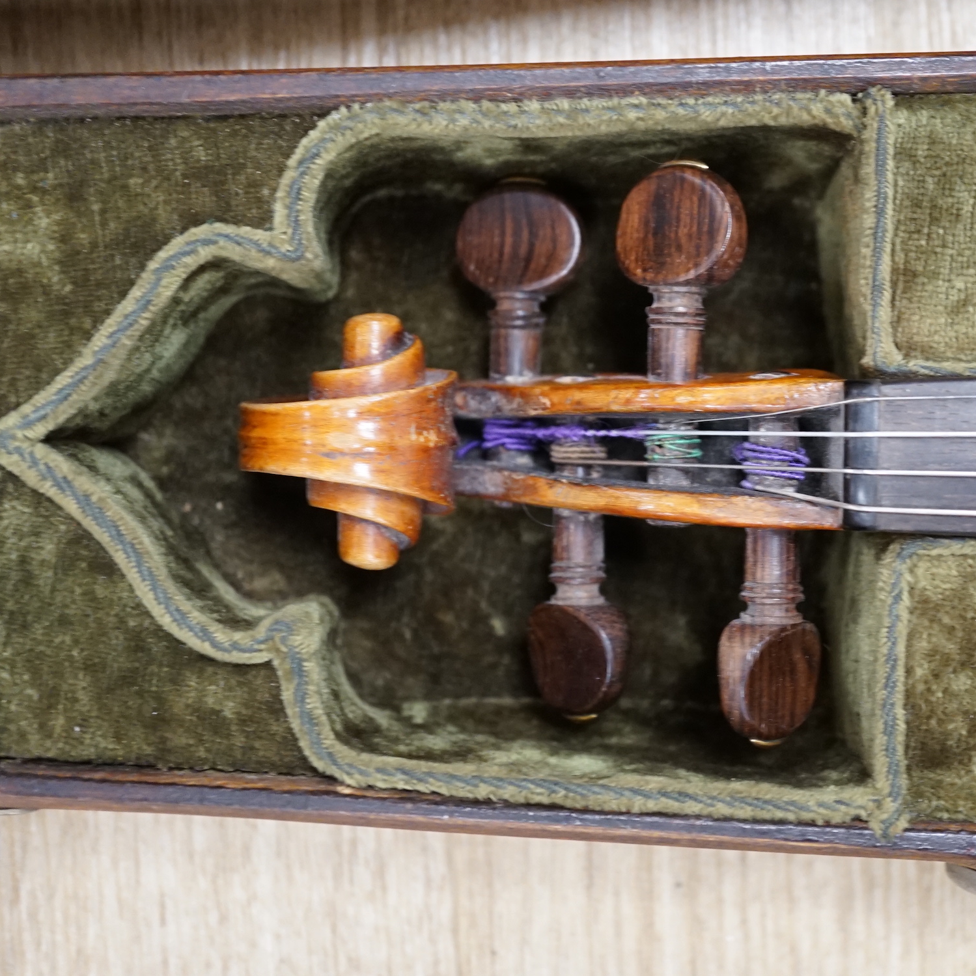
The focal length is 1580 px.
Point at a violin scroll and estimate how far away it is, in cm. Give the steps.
Location: (365, 439)
Endpoints: (362, 316), (365, 568)
Span in the image = sqrt((365 - 362)^2 + (568 - 316)^2) = 252 px
Physical span ≈ 4.2 cm
Depth = focal length * physical span / span in the image = 1580 * 4.2 / 252 = 26.3 cm
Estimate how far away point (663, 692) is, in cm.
30.8
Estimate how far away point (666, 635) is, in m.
0.309
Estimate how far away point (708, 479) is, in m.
0.272
